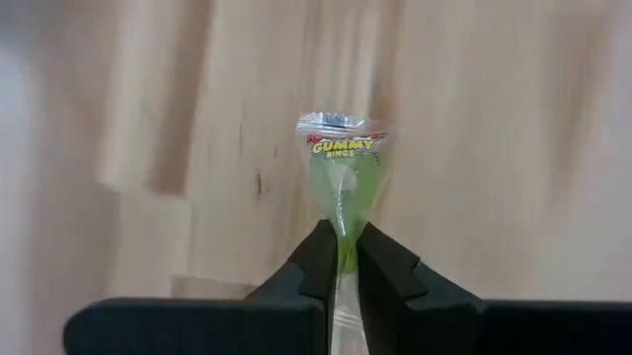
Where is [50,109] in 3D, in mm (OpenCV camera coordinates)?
(-136, -36, 161)

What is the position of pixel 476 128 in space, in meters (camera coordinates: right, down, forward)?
(0.085, -0.028, 0.170)

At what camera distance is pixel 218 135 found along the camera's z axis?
16.4 cm

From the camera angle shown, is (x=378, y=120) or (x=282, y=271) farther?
(x=378, y=120)

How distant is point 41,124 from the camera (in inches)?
6.33

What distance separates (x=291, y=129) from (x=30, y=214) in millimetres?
139

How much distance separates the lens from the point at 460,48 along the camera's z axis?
0.171 m

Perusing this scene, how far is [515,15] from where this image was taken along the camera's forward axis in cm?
17.3

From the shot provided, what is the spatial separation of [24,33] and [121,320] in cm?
20.3

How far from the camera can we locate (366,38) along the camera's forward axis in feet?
0.555

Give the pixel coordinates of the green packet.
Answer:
(343,236)

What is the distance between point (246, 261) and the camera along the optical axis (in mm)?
163

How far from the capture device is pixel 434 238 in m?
0.168

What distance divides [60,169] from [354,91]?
0.510ft

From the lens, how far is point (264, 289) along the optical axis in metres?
0.061

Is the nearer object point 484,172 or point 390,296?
point 390,296

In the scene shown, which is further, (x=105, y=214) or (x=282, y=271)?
(x=105, y=214)

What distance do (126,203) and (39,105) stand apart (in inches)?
2.64
